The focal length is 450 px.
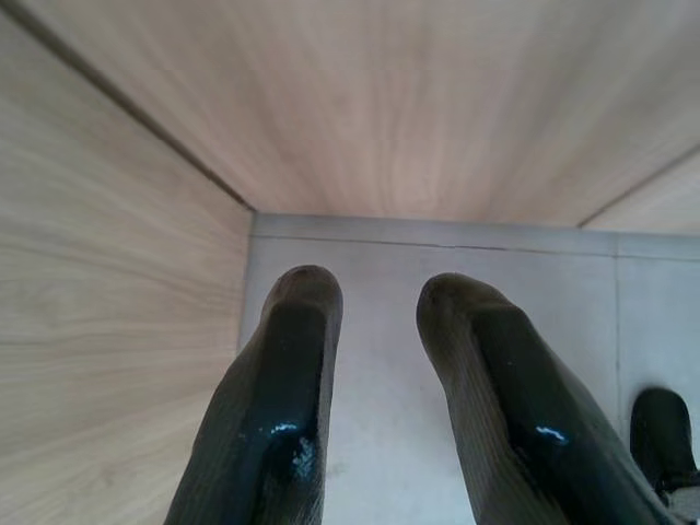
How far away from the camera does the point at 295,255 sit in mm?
710

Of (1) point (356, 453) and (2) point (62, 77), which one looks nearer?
(2) point (62, 77)

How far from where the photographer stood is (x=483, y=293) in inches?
3.29

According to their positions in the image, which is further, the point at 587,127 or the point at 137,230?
the point at 137,230

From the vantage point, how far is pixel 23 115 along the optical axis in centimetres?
27.0

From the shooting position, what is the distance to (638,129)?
1.121 feet

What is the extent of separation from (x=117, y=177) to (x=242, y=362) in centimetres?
34.7

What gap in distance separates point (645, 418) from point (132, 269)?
0.685 meters

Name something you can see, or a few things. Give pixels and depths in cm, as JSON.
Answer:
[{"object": "grey floor", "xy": [372, 439], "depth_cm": 65.4}]

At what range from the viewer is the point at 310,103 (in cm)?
34.8

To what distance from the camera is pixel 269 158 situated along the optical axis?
1.563ft

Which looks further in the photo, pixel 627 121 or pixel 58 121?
pixel 627 121

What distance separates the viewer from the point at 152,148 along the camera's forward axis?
396 millimetres

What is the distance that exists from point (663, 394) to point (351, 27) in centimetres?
65.8

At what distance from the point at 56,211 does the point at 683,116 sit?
45.1 centimetres

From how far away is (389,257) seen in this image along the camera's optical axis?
2.265ft

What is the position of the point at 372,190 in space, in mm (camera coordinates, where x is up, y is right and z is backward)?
(86, 23, -556)

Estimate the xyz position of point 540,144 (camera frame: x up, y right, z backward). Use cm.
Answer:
(10.0, 16.4, -38.4)
